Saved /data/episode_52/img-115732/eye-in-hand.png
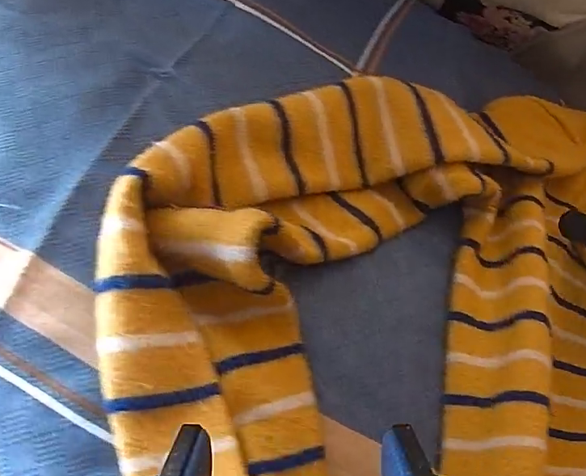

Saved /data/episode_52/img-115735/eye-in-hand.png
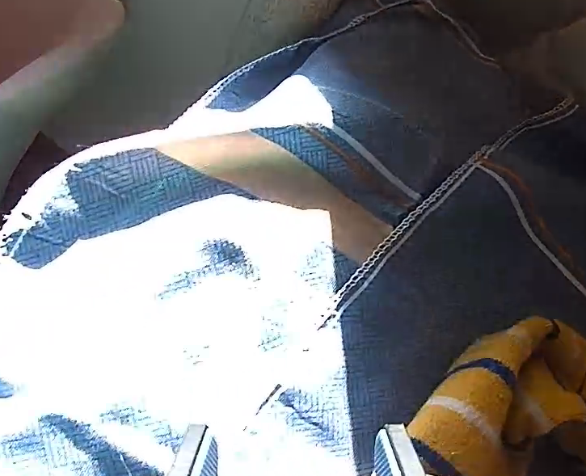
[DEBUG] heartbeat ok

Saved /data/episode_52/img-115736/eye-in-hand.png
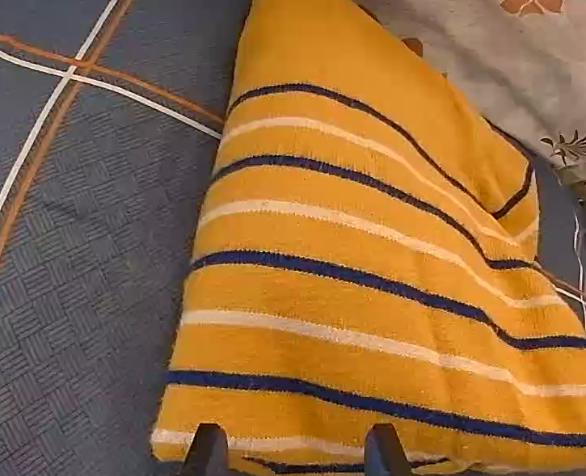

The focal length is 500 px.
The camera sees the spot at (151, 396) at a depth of 8 inches.
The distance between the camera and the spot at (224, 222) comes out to 8 inches.
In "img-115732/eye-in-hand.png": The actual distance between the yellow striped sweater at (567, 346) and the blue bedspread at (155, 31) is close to 11 inches.
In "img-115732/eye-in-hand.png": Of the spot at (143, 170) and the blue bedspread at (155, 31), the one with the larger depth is the blue bedspread at (155, 31).
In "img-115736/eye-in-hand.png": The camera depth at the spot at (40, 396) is 7 inches.
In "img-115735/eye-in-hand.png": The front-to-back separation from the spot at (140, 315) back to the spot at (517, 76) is 6 inches.
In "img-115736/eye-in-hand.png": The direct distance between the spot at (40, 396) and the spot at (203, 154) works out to 6 inches.
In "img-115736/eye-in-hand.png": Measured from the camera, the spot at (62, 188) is 8 inches away.
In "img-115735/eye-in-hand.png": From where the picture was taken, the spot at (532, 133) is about 11 inches away.
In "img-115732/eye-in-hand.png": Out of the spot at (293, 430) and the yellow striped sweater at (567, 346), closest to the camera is the spot at (293, 430).
